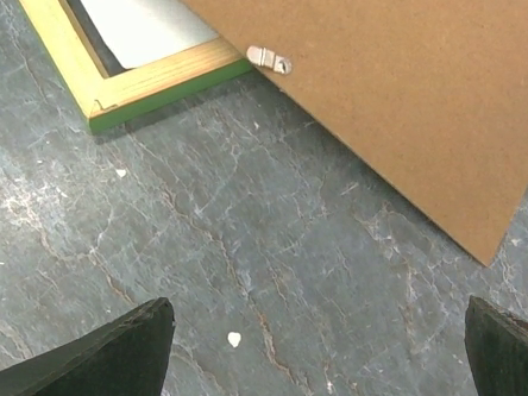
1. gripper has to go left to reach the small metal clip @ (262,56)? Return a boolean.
True
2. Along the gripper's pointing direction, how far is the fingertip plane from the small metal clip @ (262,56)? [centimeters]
13.5
